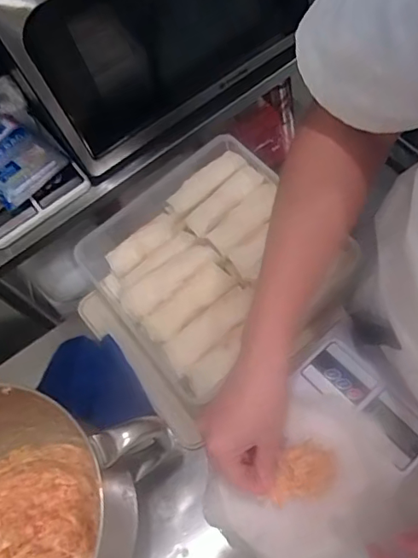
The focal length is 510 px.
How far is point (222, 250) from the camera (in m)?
0.573
